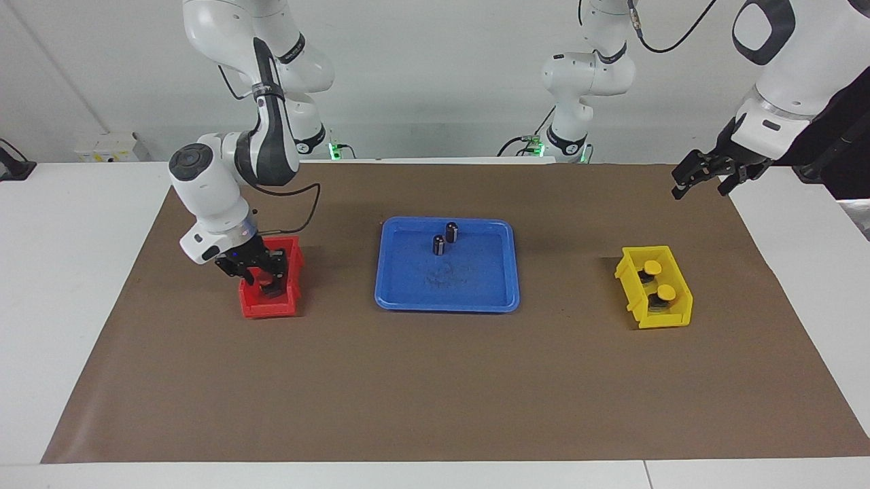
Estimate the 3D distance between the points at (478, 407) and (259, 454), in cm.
42.6
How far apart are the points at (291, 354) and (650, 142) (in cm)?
192.4
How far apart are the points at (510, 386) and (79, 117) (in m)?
2.075
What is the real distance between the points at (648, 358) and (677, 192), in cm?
38.4
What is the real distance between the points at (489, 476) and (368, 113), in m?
1.521
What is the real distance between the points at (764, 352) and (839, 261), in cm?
40.2
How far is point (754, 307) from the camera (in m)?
0.987
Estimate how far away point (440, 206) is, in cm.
114.4
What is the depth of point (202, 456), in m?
0.781
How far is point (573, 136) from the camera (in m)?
1.276
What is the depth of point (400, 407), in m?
0.841
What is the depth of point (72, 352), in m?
0.888
